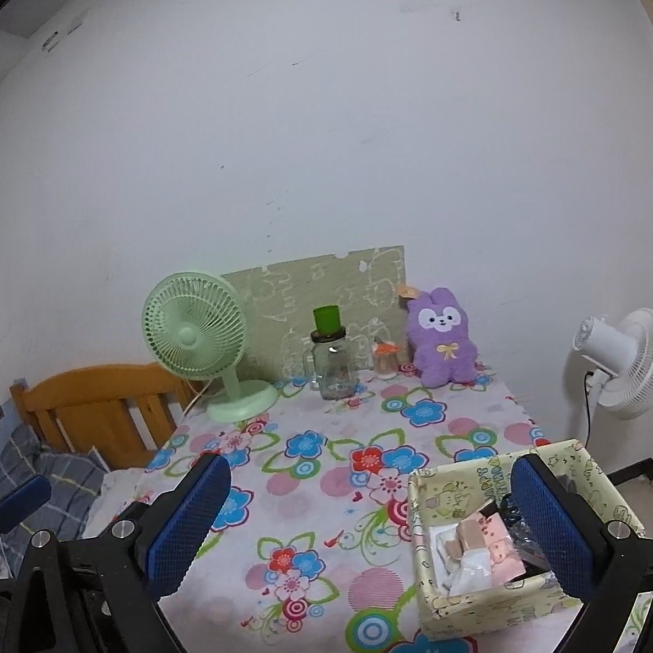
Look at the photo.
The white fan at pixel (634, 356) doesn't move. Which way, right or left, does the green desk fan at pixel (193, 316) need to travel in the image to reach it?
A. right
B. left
A. right
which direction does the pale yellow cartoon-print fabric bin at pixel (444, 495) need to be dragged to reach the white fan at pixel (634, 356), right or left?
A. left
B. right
B. right
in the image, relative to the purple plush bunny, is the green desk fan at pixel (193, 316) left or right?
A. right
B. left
B. left
